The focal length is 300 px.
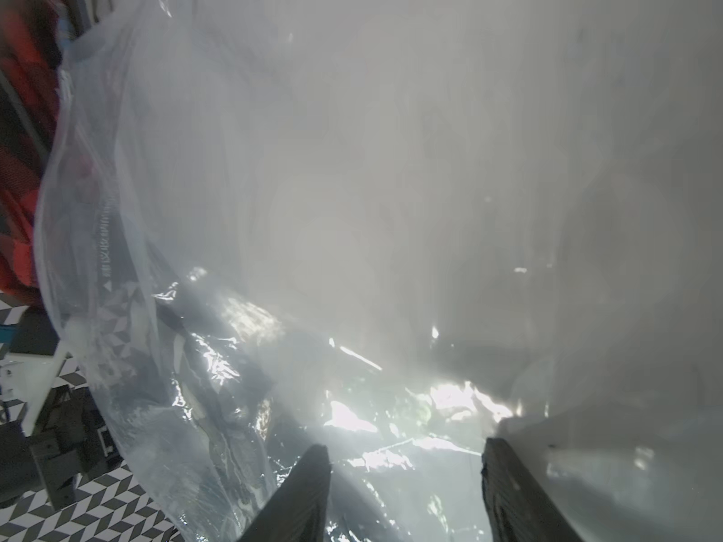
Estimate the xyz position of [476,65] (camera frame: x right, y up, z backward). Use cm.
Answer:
(2.6, 4.3, -6.8)

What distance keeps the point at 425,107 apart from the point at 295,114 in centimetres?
4.6

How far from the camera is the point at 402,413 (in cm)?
11.9

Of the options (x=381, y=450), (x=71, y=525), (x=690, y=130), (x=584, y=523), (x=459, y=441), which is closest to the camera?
(x=690, y=130)

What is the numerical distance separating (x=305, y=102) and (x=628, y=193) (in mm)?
89

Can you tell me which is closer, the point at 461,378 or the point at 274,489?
the point at 461,378

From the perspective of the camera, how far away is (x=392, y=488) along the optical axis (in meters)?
0.125

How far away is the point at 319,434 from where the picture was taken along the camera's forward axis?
0.483 ft

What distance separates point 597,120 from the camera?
6.0cm

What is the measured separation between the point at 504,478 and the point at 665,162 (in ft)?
0.235

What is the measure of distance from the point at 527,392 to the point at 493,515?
0.105 feet

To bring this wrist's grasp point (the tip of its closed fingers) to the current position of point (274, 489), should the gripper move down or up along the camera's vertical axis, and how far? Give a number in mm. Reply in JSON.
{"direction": "down", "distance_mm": 59}

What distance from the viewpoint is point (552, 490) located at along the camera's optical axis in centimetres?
8.5

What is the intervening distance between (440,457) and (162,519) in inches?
33.57

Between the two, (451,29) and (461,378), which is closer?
(451,29)

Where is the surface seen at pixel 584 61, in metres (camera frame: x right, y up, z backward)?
(0.045, 0.039, -0.060)

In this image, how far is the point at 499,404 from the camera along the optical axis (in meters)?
0.094

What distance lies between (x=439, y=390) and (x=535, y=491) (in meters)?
0.044

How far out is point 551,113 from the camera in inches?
2.52

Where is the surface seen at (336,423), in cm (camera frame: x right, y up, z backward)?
(-1.1, -6.7, -14.0)

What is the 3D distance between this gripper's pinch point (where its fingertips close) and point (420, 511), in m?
0.046

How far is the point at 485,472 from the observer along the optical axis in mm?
89

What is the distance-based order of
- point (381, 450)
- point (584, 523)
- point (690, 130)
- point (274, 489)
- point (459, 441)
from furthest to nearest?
point (274, 489) > point (381, 450) > point (459, 441) > point (584, 523) > point (690, 130)

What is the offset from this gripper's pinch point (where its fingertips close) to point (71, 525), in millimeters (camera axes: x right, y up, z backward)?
(-553, -392, -489)

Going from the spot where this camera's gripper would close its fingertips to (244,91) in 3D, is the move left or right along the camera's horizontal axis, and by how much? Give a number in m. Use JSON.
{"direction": "left", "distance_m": 0.051}

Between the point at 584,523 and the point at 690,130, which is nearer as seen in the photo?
the point at 690,130

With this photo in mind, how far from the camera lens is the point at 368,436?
131 millimetres
